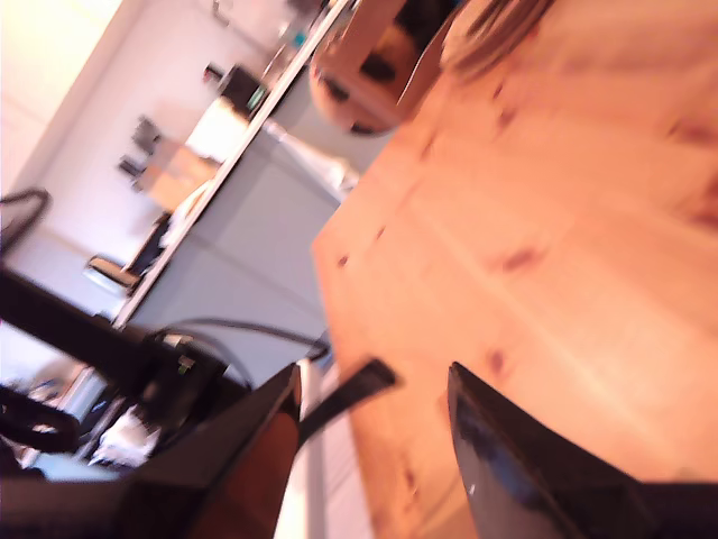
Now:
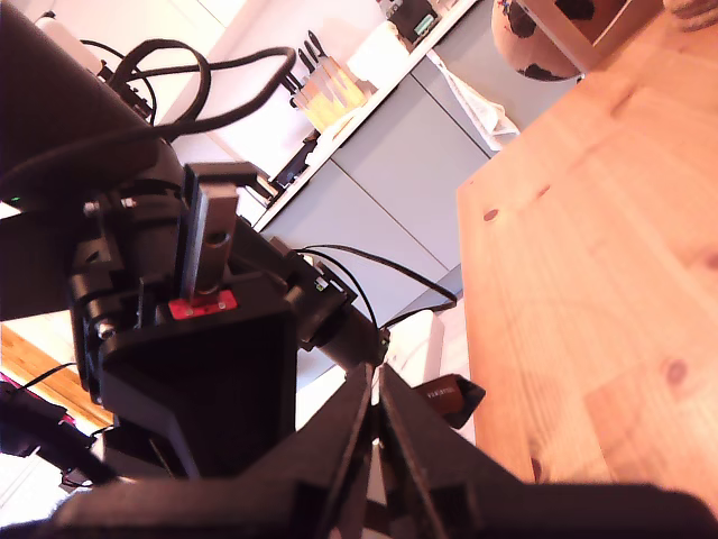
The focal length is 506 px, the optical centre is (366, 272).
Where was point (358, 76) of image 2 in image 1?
[200, 153]
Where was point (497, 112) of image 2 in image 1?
[342, 166]
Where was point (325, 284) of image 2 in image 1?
[189, 363]
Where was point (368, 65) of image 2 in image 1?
[208, 141]
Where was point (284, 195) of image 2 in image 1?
[144, 281]
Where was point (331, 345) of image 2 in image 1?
[210, 418]
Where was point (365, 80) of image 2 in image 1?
[207, 156]
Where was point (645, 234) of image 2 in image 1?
[459, 253]
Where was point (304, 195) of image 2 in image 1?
[167, 276]
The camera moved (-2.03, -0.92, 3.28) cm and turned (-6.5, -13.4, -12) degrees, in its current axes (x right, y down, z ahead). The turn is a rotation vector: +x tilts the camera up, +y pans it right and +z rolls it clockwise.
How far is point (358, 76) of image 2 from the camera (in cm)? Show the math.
Same point in image 1: (200, 153)
Lens distortion: small
With the camera's turn undone = (200, 153) rotated by (6.5, 13.4, 12) degrees = (353, 77)
Shift in x = 353 - 358 = -5 px, too small to triangulate
Estimated depth ≈ 229.1 cm
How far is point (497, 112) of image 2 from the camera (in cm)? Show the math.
Same point in image 1: (342, 166)
Lens distortion: small
With the camera's turn undone = (342, 166) rotated by (6.5, 13.4, 12) degrees = (492, 111)
Shift in x = 492 - 497 = -5 px, too small to triangulate
Estimated depth ≈ 189.5 cm
